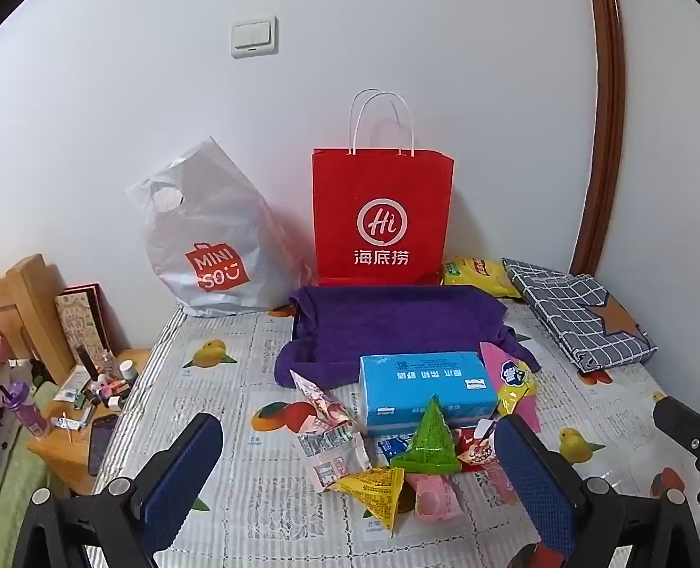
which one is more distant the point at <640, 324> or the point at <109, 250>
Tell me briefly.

The point at <109, 250> is more distant.

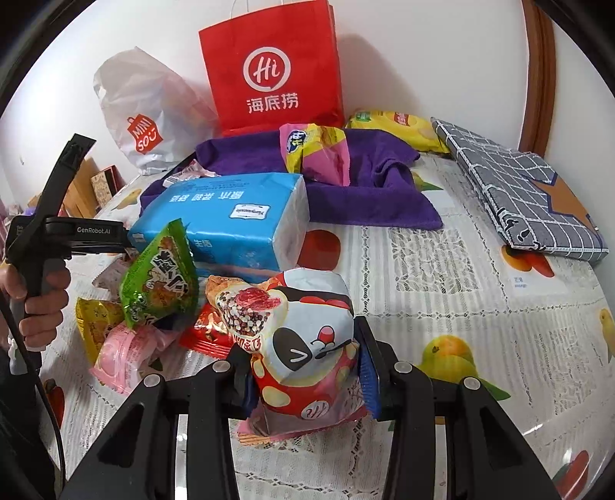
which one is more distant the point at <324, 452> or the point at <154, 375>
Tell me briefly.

The point at <324, 452> is more distant.

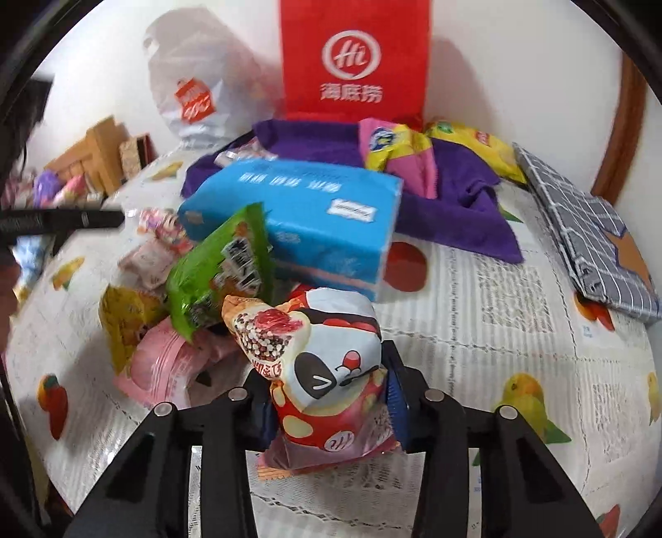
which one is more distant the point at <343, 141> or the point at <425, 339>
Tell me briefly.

The point at <343, 141> is more distant.

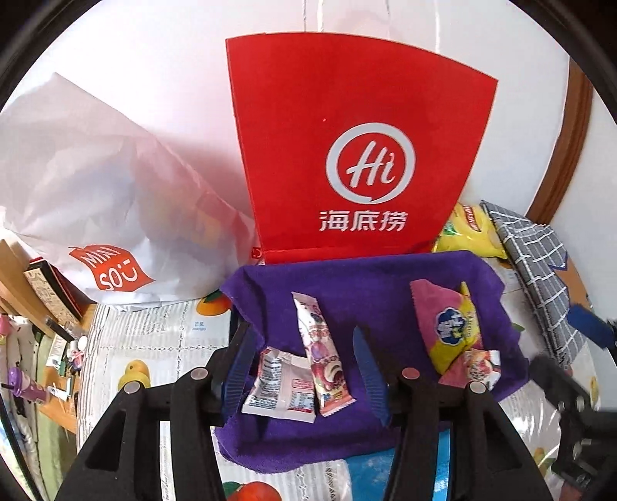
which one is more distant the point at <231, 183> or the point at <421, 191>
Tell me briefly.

The point at <231, 183> is more distant.

